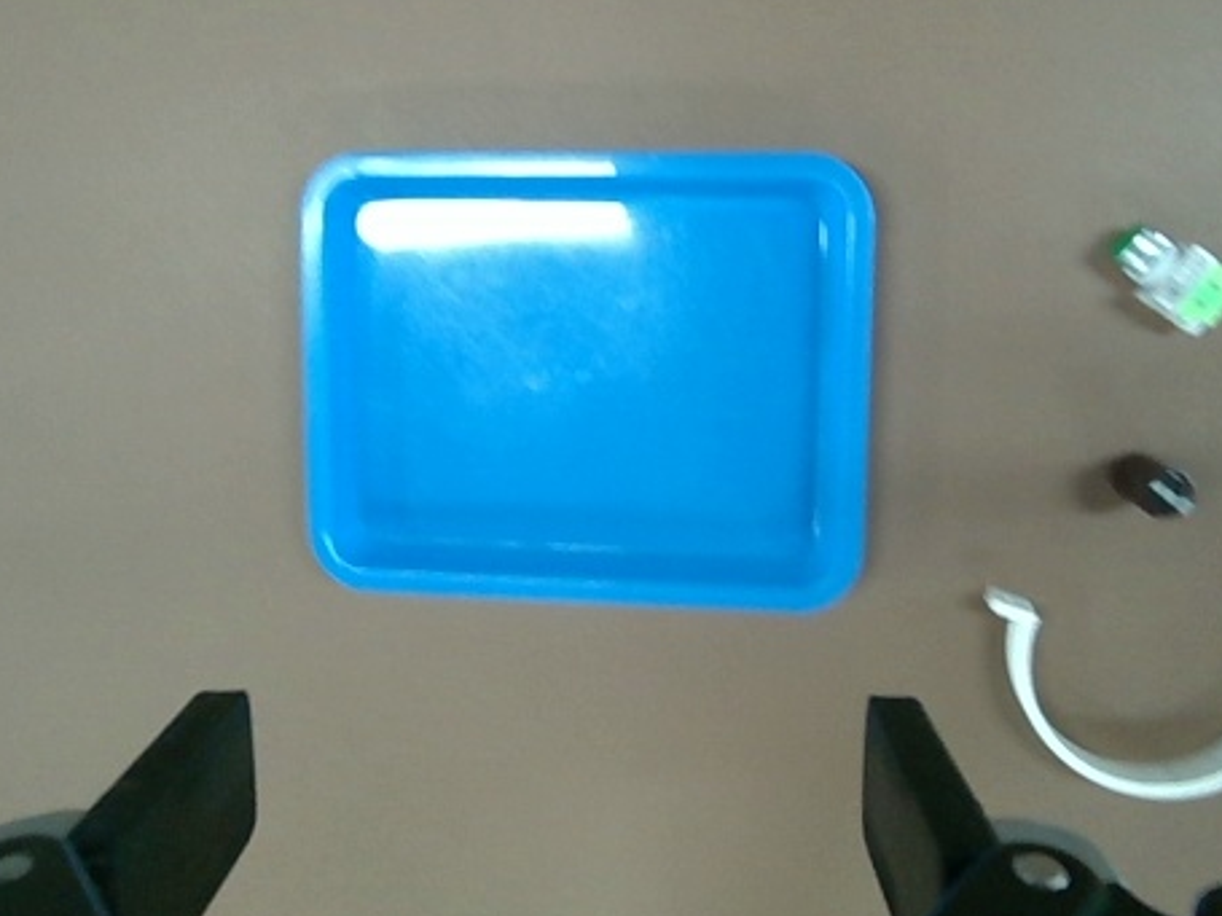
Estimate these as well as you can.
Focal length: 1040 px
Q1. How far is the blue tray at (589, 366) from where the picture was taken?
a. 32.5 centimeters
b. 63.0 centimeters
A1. b.

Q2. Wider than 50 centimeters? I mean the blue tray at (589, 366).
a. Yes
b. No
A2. b.

